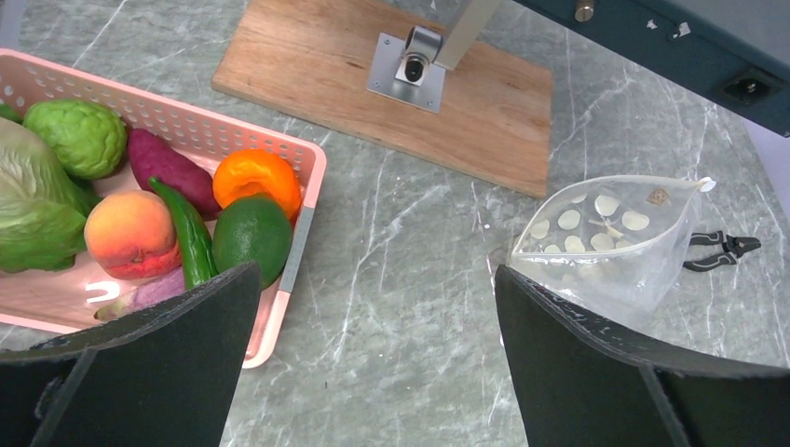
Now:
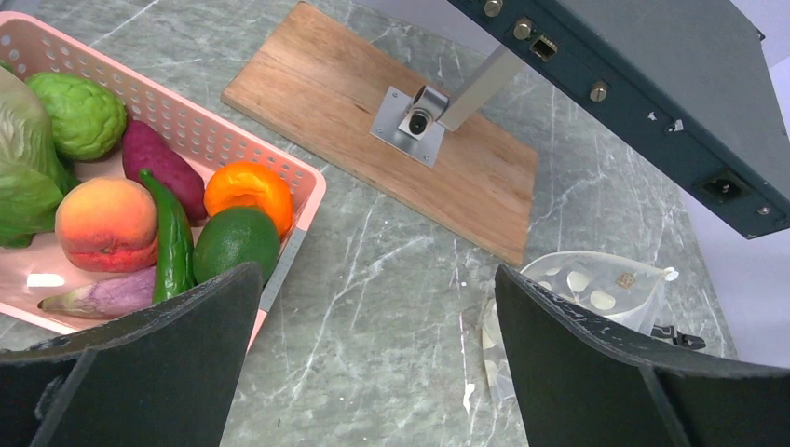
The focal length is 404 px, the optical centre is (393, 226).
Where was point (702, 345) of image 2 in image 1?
[757, 244]
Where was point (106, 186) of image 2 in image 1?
[120, 202]
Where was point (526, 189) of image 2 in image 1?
[543, 114]
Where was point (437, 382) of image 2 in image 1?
[471, 326]
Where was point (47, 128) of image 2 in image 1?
[52, 159]
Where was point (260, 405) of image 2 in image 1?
[306, 372]
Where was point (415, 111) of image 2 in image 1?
[409, 56]
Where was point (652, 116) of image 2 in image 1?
[652, 25]
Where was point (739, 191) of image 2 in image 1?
[767, 89]
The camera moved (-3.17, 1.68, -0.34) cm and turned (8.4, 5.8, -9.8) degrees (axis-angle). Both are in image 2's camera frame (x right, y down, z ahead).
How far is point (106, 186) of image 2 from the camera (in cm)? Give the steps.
Match in image 1: (120, 202)
Lens distortion: small
Without the rotation = (120, 202) rotated by (-8.4, -5.8, 9.8) degrees = (62, 208)
Shift in x = 62 - 106 = -44 px
Pixels from centre = 62 - 393 = -331 px
Depth = (focal length * move right - pixels from centre * move ahead) / shift = (404 * (-3.17) - (-331) * (-0.34)) / (-44) = (-1280.68 - 112.54) / (-44) = -1393.22 / (-44) = 31.7 cm
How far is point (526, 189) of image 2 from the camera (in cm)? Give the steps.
Match in image 1: (543, 114)
Lens distortion: small
Without the rotation = (543, 114) rotated by (-8.4, -5.8, 9.8) degrees = (506, 200)
Shift in x = 506 - 526 = -20 px
Pixels from centre = 506 - 393 = 113 px
Depth = (focal length * move right - pixels from centre * move ahead) / shift = (404 * (-3.17) - 113 * (-0.34)) / (-20) = (-1280.68 - (-38.42)) / (-20) = -1242.26 / (-20) = 62.1 cm
